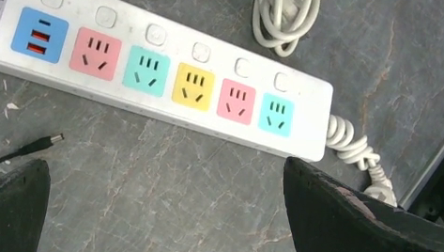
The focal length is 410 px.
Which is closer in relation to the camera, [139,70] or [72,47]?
[72,47]

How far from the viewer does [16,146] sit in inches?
11.42

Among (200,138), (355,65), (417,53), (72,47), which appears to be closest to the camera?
(72,47)

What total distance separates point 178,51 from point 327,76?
187 mm

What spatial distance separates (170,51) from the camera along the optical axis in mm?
326

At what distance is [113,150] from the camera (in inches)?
12.86

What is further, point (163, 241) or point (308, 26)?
point (308, 26)

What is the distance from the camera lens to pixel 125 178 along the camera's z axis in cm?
33.0

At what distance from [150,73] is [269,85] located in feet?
0.37

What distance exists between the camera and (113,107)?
1.082 feet

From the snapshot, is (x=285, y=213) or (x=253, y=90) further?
(x=285, y=213)

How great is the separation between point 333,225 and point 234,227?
10.96 inches

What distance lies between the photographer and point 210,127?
0.34 m

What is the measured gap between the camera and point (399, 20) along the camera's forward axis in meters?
0.51

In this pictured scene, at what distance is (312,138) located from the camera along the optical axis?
1.276 feet

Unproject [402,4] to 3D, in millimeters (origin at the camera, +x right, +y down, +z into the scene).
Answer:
(214, -145, 513)

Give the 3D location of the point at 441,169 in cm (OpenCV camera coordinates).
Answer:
(25.4, 5.1, 51.1)

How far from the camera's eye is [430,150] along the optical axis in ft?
1.69

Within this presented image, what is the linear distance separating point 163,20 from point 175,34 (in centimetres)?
1.4

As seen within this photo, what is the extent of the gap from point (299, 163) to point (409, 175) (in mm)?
404

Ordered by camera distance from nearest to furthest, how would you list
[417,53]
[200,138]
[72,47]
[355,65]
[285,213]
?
1. [72,47]
2. [200,138]
3. [285,213]
4. [355,65]
5. [417,53]

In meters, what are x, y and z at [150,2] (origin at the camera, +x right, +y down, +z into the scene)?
(-0.064, -0.110, 0.353)

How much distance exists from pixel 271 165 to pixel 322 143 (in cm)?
5.1
